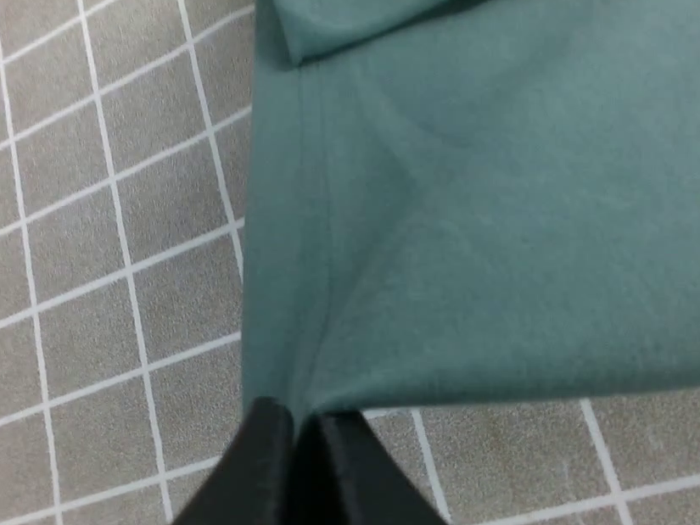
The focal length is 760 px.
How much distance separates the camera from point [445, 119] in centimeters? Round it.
25 centimeters.
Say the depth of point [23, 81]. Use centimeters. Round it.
33 centimeters.
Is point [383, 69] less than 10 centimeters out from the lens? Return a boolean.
False
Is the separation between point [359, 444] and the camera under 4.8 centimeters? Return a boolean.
False
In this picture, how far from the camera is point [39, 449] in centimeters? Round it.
29 centimeters.
